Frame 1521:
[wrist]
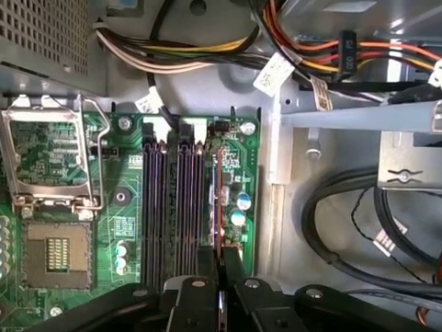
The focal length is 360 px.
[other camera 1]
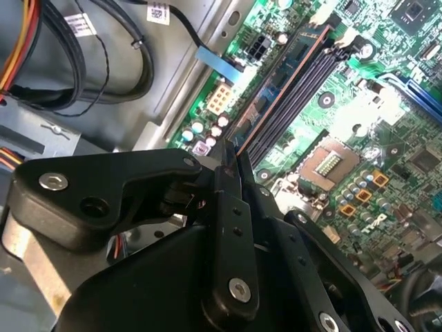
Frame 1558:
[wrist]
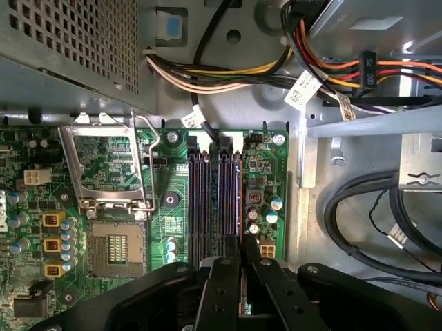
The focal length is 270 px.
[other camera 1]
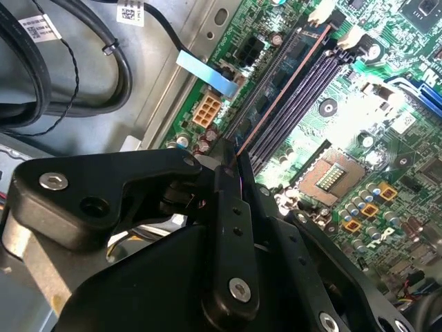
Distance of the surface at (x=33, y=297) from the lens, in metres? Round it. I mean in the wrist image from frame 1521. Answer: 0.21 meters
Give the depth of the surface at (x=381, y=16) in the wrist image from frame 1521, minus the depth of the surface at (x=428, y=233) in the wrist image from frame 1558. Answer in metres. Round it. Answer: -0.03 meters
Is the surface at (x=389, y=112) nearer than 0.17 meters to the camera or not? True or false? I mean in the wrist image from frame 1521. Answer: True
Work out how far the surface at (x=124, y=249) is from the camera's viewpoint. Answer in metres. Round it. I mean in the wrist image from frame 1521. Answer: 0.22 meters
